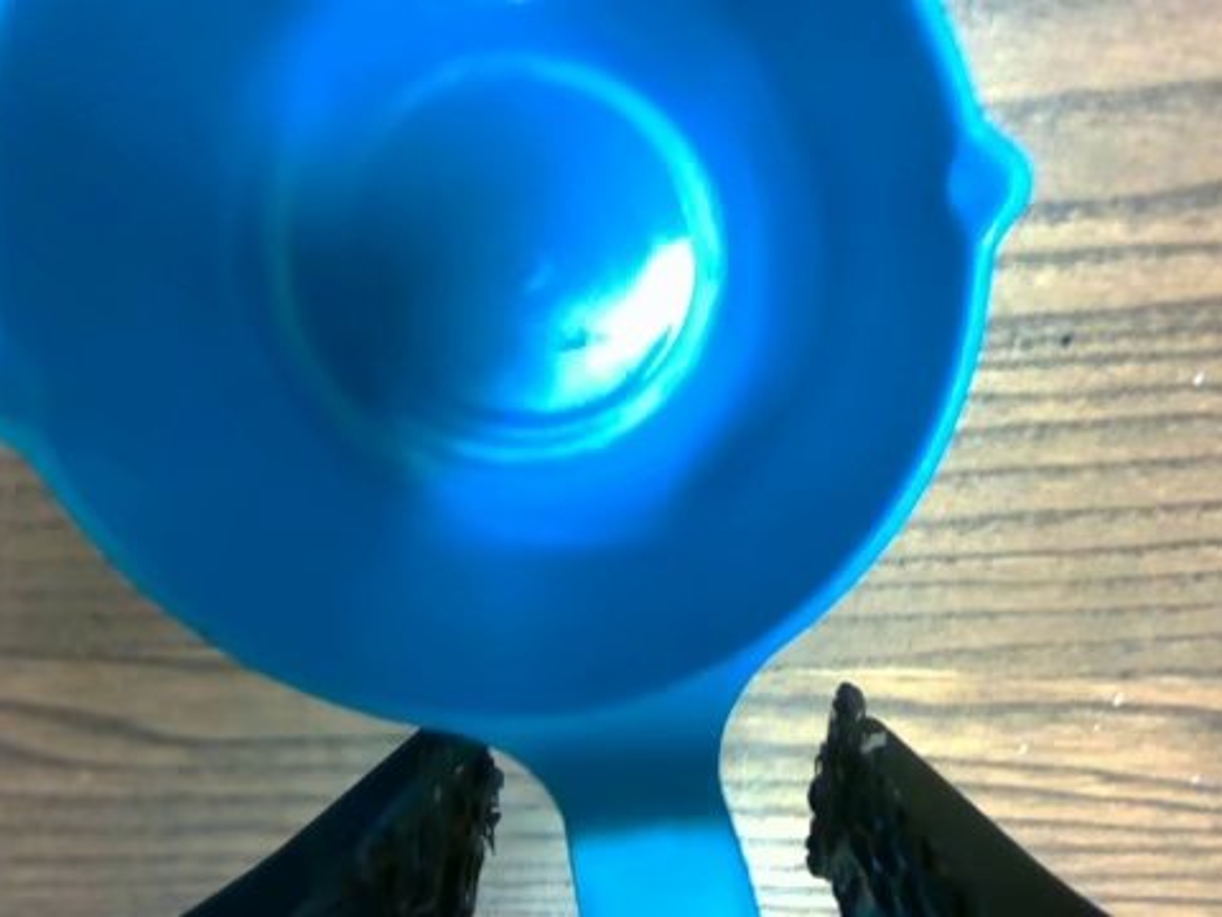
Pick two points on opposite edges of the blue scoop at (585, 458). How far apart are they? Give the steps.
Actual size ≈ 8.2 cm
Edges: (29, 458), (938, 458)
Size in the image = 938 − 29 = 909 px
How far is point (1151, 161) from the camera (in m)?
0.13
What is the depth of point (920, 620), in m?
0.14
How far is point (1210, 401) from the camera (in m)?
0.14
